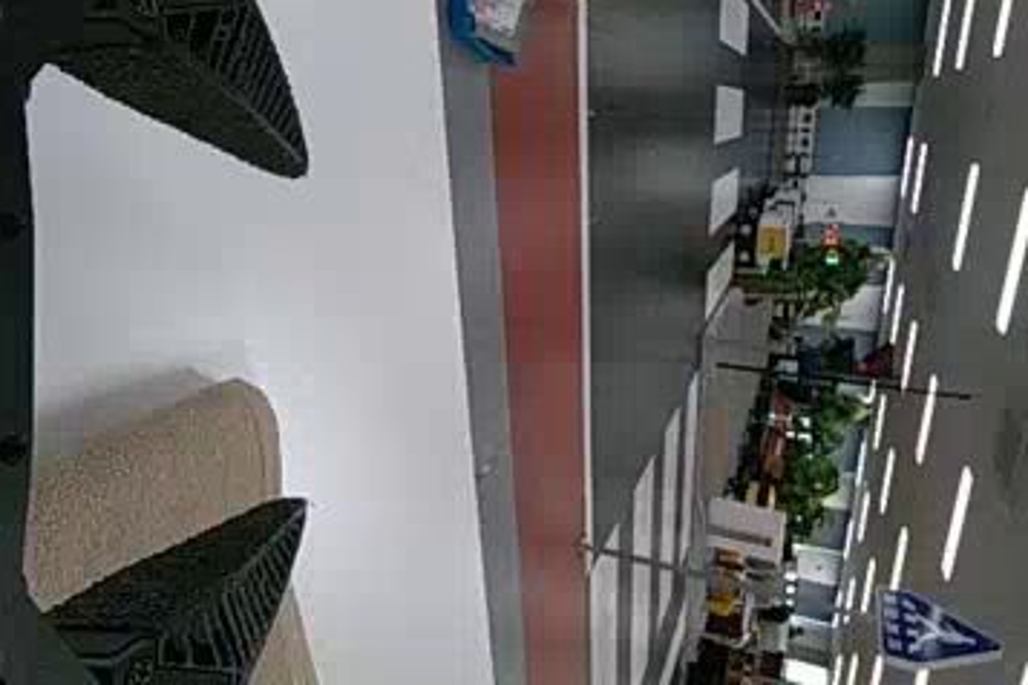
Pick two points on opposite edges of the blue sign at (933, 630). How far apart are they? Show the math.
Physical span ≈ 42.8 cm
Opposite edges: (879, 630), (974, 630)
Apparent span = 974 - 879 = 95 px
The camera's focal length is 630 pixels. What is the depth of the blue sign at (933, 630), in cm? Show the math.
Depth = focal length · physical span / apparent span = 630 · 42.8 / 95 = 283.8 cm
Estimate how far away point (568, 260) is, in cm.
296.8
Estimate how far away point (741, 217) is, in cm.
885.9
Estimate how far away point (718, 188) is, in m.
6.840
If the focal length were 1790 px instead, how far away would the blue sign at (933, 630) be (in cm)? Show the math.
Depth = focal length · physical span / apparent span = 1790 · 42.8 / 95 = 806.4 cm
